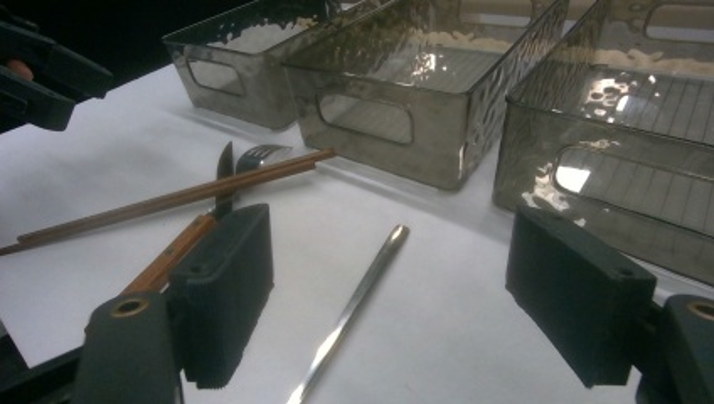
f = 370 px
> what is distance between point column 319, row 276 and point column 245, row 19
Give it in centimetres. Tell me briefly.
The estimated distance from point column 245, row 19 to point column 319, row 276 is 37.4 cm.
> Has point column 357, row 293 got more than 16 cm of space between it and the camera? (Y/N)
Y
> Camera-to-point column 285, row 293 range? Give it in centimetres. Tell me briefly.
Measured from the camera, point column 285, row 293 is 21.6 cm away.
